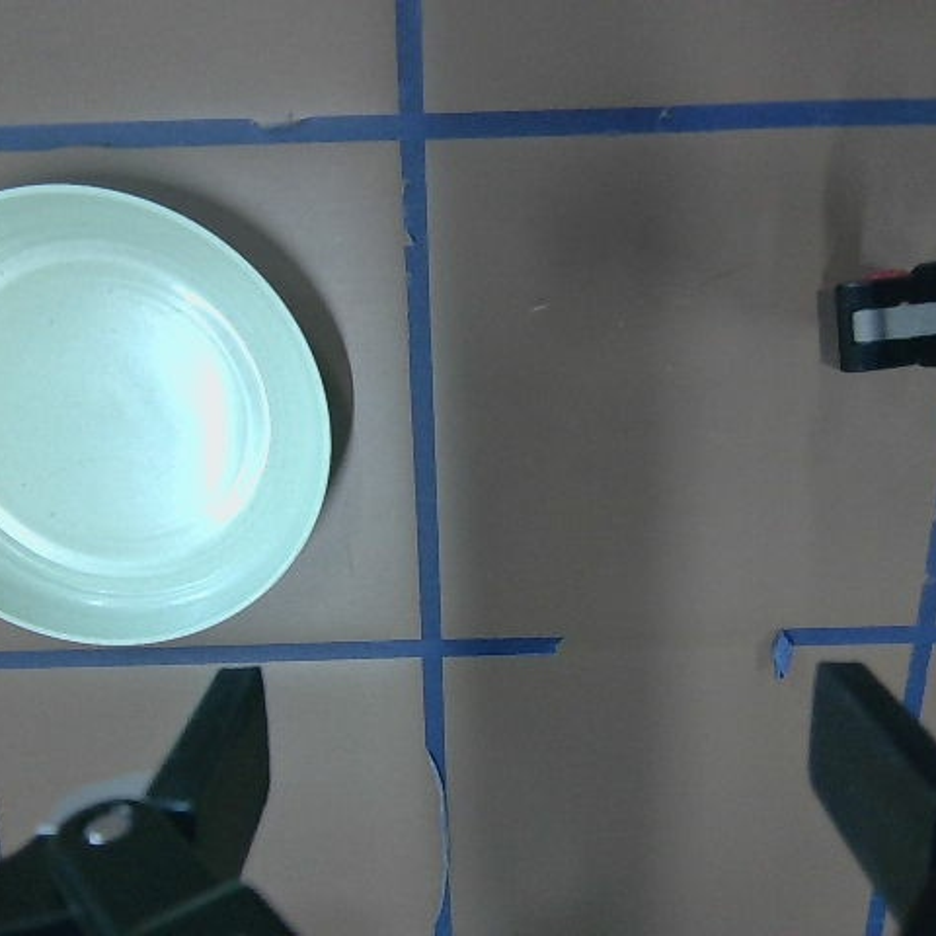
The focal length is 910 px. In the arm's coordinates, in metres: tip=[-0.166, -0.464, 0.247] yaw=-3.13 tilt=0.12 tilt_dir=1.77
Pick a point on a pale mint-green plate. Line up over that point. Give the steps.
Pale mint-green plate: pixel (90, 420)
Where the gripper would land: (496, 373)
Error right in the image ≈ -0.177 m
Error up in the image ≈ -0.014 m
Image right, in the arm's axes = (cos(yaw), sin(yaw)) = (cos(-3.13), sin(-3.13)) = (-1.000, -0.012)
Image up, in the arm's axes = (-sin(yaw), cos(yaw)) = (0.012, -1.000)
Move = error right · image right + error up · image up = -0.177 · (-1.000, -0.012) + (-0.014) · (0.012, -1.000) = (0.177, 0.016) m
Goal = tip + move = (-0.166, -0.464) + (0.177, 0.016) = (0.011, -0.448) m
Length of the move = √(0.177² + 0.016²) = 0.178 m
Lined up before moving (within 0.02 m)? 0.178 ≥ 0.02, so no
